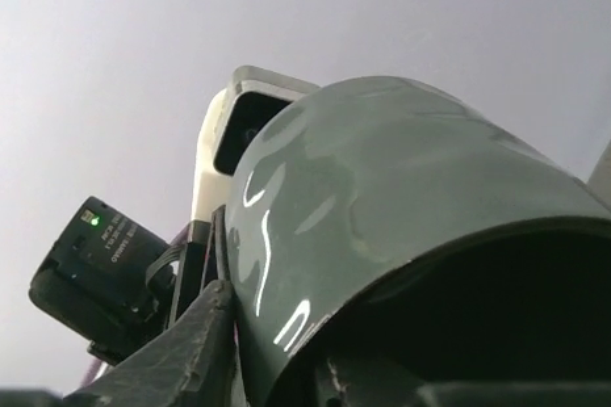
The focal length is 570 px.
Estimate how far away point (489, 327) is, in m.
0.156
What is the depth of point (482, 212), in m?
0.092
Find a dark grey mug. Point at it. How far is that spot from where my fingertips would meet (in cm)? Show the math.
Where the fingertips would meet: pixel (265, 296), depth ~ 14.9 cm
Dark grey mug: pixel (425, 250), depth ~ 9.1 cm
Forward = object depth - fingertip depth = 9.1 - 14.9 = -5.8 cm
Right of the fingertips ~ 2.7 cm
Down from the fingertips ~ -1.4 cm
Distance = sqrt(forward**2 + right**2 + down**2) = sqrt((-5.8)**2 + 2.7**2 + (-1.4)**2) = 6.5 cm
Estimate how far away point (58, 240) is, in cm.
27.2
